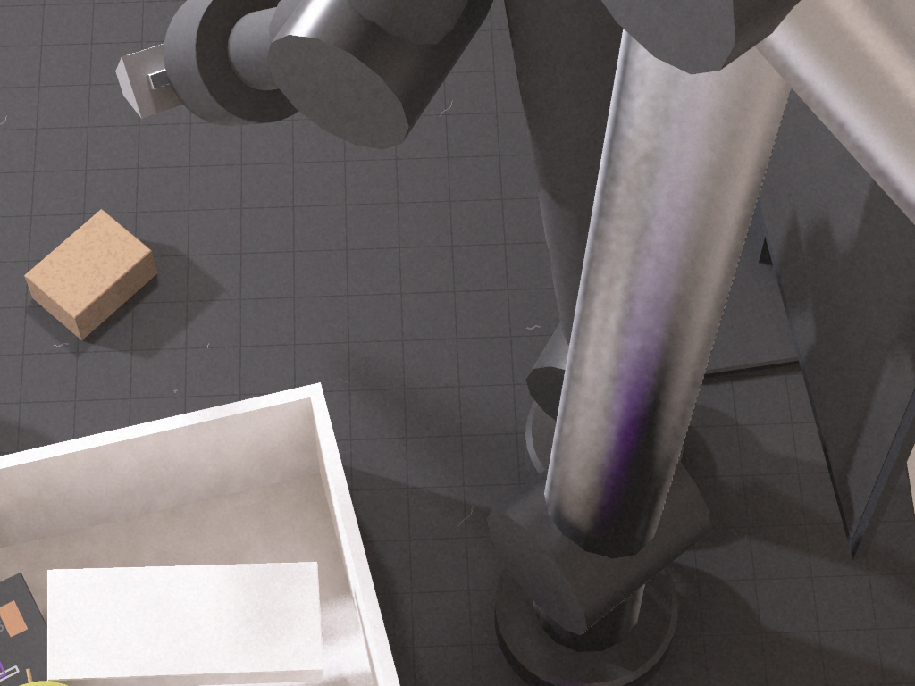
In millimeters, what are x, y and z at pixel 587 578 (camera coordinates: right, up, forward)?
(76, -138, 1262)

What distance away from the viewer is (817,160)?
1333 mm

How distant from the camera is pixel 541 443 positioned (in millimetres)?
1482

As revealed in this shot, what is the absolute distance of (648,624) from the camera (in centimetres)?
142.0

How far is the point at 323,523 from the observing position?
1488 millimetres

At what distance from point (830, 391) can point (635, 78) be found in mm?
577

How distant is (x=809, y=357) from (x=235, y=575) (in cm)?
40.2

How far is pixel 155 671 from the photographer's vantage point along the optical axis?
1.349 m

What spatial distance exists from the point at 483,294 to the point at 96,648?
0.405m

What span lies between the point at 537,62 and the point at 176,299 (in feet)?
1.791

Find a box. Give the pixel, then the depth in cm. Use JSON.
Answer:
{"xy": [185, 625], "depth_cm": 136.5}

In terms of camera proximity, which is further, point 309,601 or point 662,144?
point 309,601

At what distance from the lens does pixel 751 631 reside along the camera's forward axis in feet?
4.773

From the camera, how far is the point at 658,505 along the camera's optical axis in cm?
122.4

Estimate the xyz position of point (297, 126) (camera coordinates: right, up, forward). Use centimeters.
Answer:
(-12.3, 16.6, 164.8)

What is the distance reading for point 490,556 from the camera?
1480 mm

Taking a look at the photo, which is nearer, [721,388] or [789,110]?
[789,110]

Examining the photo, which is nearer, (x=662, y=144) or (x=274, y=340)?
(x=662, y=144)
